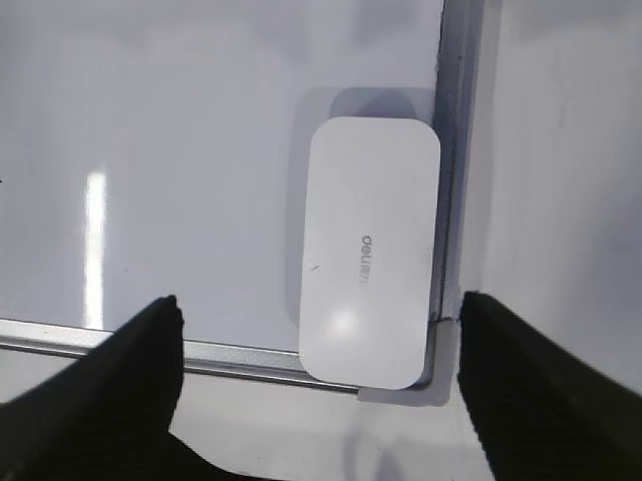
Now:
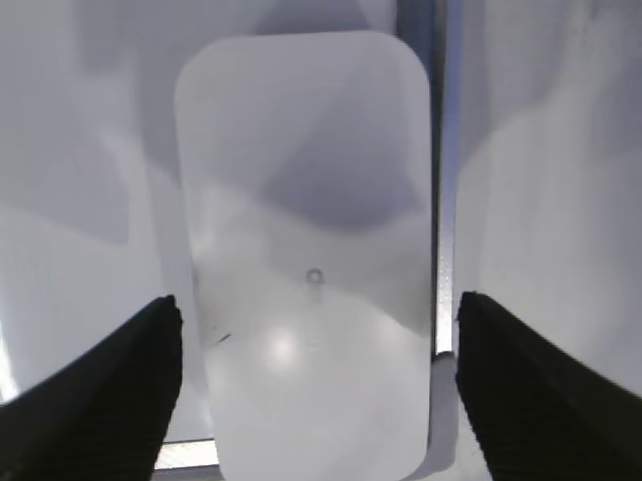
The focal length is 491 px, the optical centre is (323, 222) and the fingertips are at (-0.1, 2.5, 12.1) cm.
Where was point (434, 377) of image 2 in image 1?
[436, 329]
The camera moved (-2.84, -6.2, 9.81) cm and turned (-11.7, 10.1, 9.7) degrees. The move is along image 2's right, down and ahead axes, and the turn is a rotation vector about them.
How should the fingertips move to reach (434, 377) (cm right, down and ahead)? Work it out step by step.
Same point in image 1: (436, 329)
Lens distortion: small
Corrected for the turn = (436, 329) rotated by (11.7, -10.1, -9.7) degrees = (354, 214)
Disparity in y = 214 − 377 = -163 px
Pixels from centre = 214 − 222 = -8 px
Depth = (focal length × move down − pixels from centre × move ahead) / disparity = (491 × (-6.2) − (-8) × 9.81) / (-163) = (-3044.2 − (-78.48)) / (-163) = -2965.72 / (-163) = 18.2 cm
Right of the camera = (x − centre x) × depth / focal length = (434 − 323) × 18.2 / 491 = 4.1 cm
Down from the camera = (y − centre y) × depth / focal length = (377 − 222) × 18.2 / 491 = 5.7 cm
Offset = (right, down, depth) − fingertips = (4.1, 5.7, 18.2) − (-0.1, 2.5, 12.1) = (4.2, 3.2, 6.1) cm
Between the fingers? no
